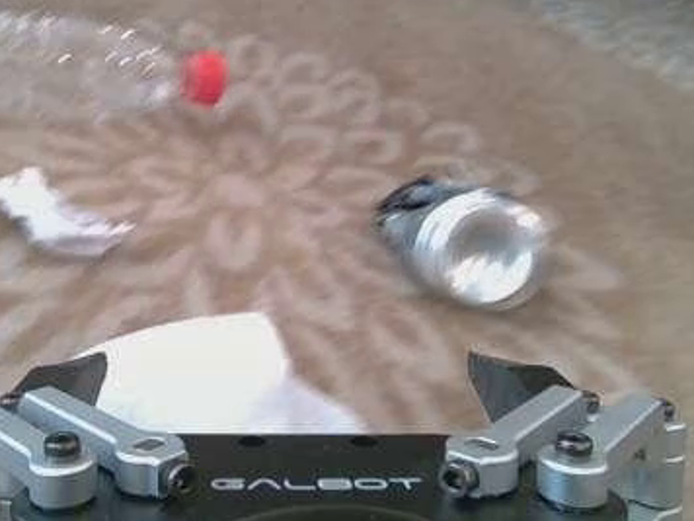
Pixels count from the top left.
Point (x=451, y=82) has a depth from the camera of 64.4cm.
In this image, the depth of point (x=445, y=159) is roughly 53.2cm.
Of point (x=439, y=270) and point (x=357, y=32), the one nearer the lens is point (x=439, y=270).
